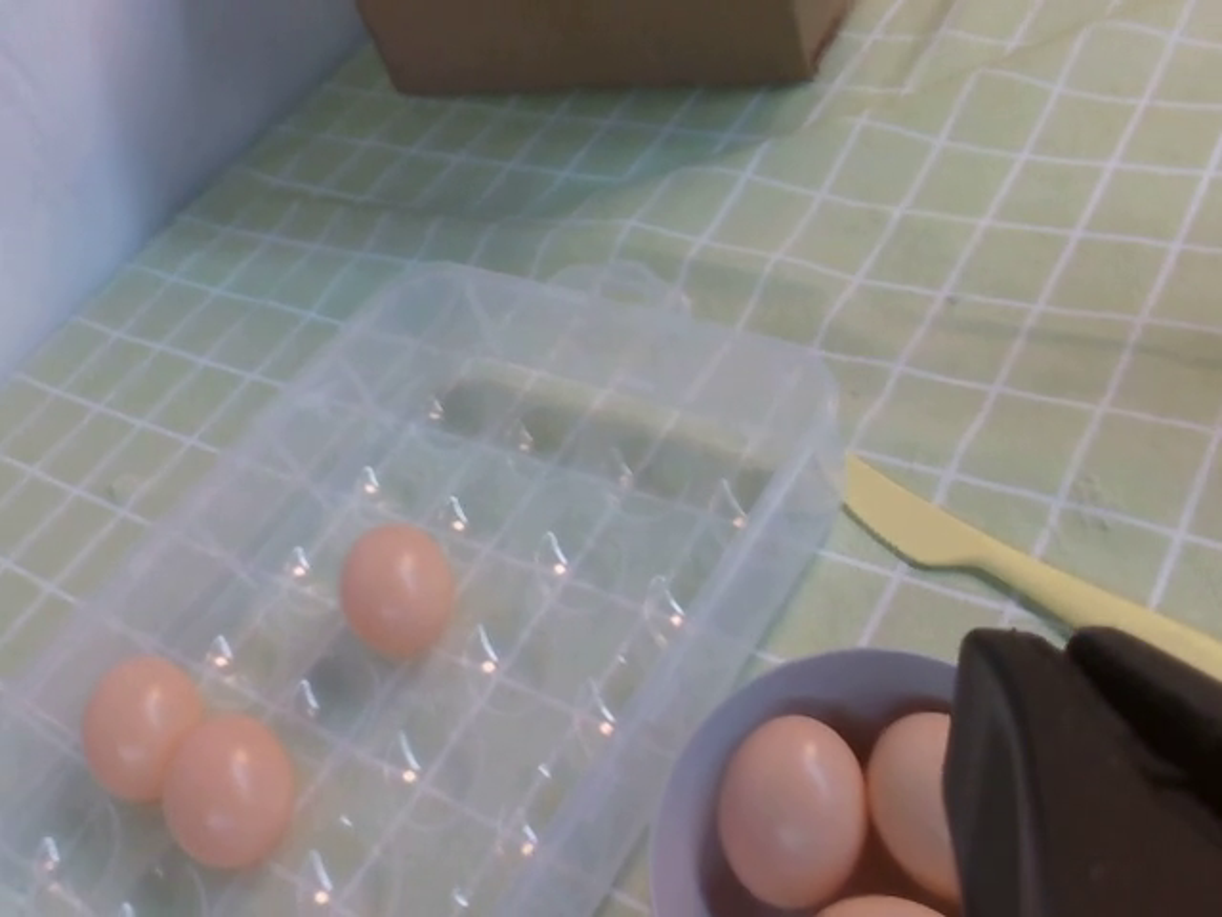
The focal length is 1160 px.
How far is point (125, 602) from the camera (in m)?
0.465
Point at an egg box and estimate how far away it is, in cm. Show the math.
Pixel: (631, 365)
Opposite edges: (102, 591), (795, 591)
Apparent size = 795 - 102 = 693 px
Actual size ≈ 27.0 cm
Depth = focal length * actual size / apparent size = 1160 * 27.0 / 693 = 45.2 cm
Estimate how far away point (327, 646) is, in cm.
46.3
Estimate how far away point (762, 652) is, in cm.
40.3
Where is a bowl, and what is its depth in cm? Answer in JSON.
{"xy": [821, 673], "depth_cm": 34.5}
